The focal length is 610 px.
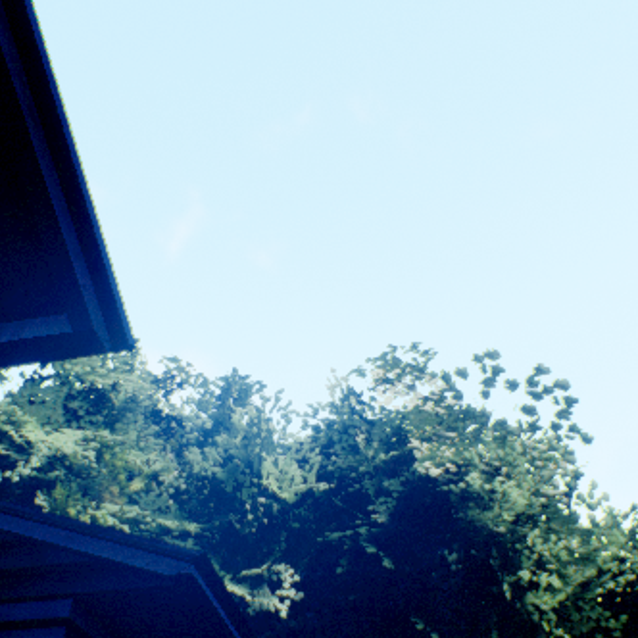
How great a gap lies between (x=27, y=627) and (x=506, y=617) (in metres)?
16.0

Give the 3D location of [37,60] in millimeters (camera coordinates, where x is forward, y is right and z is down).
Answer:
(2479, -1102, -985)

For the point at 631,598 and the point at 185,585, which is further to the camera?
the point at 631,598

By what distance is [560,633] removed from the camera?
1779 centimetres

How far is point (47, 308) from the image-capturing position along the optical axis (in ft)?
9.25

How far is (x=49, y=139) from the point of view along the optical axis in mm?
2574

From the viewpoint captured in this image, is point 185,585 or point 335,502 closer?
point 185,585

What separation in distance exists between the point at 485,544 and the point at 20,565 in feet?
53.2

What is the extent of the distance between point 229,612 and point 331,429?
1879 centimetres

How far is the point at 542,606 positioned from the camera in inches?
706

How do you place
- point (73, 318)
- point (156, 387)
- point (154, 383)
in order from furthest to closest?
1. point (154, 383)
2. point (156, 387)
3. point (73, 318)

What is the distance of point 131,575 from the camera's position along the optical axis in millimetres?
4930

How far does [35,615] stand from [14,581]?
1.47 feet

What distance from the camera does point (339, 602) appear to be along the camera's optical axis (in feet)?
77.3

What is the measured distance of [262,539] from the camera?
21.4 metres

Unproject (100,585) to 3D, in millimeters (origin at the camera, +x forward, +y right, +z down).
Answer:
(4899, -1868, 2288)

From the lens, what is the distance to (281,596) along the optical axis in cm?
2051

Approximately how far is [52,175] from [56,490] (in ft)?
62.8

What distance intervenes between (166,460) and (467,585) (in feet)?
46.1

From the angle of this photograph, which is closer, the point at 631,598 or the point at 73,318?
the point at 73,318

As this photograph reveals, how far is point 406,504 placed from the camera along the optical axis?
2131cm

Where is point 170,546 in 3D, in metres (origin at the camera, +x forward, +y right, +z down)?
(4.42, -1.13, 1.74)

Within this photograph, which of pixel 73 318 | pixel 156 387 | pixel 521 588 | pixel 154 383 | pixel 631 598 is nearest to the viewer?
pixel 73 318
